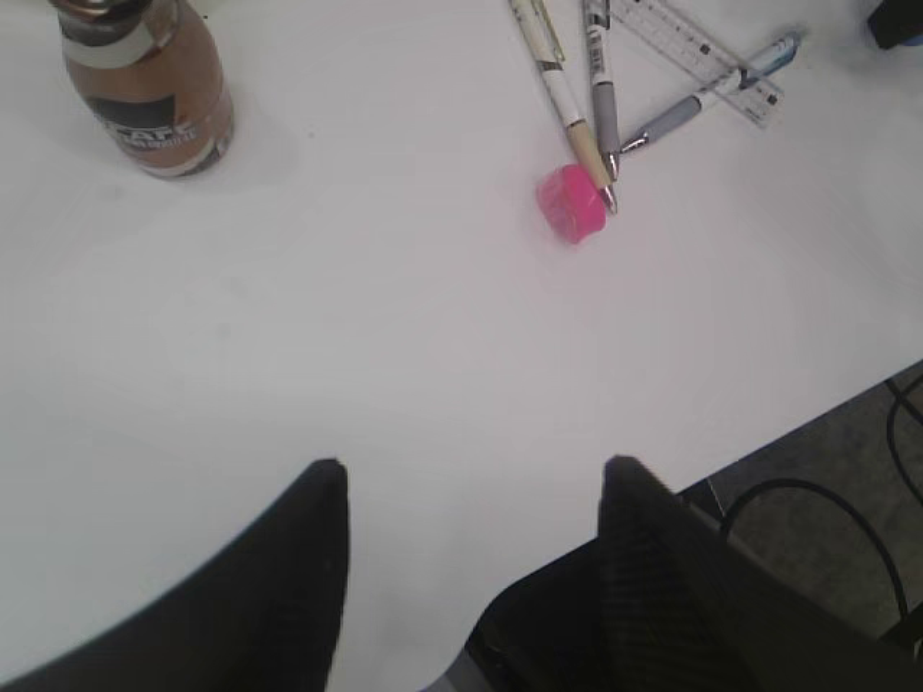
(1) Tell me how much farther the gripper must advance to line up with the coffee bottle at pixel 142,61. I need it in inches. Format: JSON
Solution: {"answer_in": 6.7}
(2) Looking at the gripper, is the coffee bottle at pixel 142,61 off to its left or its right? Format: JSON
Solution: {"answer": "left"}
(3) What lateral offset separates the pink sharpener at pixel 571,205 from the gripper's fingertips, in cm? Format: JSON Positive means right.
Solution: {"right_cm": 5.1}
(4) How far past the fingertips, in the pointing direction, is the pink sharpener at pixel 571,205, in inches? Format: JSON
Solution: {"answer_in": 10.2}
